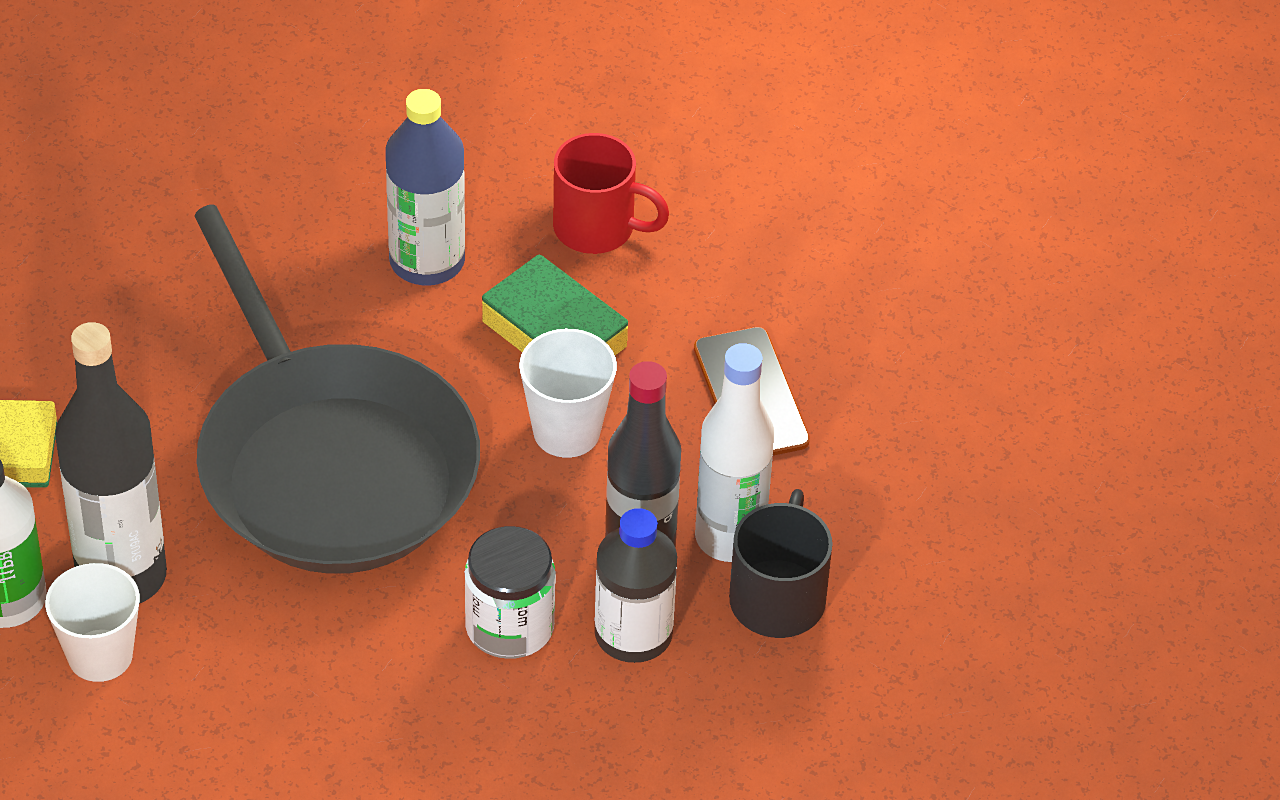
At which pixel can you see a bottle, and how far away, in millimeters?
(109, 469), 2952 millimeters

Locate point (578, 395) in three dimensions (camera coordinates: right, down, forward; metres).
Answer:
(-0.053, -0.004, 3.229)

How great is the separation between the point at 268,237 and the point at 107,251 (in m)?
0.145

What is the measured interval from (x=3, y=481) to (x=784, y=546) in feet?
2.135

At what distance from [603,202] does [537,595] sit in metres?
0.449

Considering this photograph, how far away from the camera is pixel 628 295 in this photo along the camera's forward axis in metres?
3.329

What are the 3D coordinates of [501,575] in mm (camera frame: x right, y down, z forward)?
(-112, 142, 3006)

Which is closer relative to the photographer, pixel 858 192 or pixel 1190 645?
pixel 1190 645

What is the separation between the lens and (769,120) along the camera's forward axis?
11.399 ft

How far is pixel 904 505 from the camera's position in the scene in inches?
125.37

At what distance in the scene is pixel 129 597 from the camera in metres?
3.027

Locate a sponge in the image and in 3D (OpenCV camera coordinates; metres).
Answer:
(549, 307), at (-0.080, -0.081, 3.272)

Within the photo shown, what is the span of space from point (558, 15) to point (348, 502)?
0.624 meters

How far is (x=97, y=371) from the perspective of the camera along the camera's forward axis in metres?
2.895

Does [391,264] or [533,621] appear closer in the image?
[533,621]

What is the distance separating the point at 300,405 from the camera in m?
3.232

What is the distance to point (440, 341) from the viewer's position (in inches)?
129.47

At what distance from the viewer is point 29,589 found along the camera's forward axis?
3.054 m
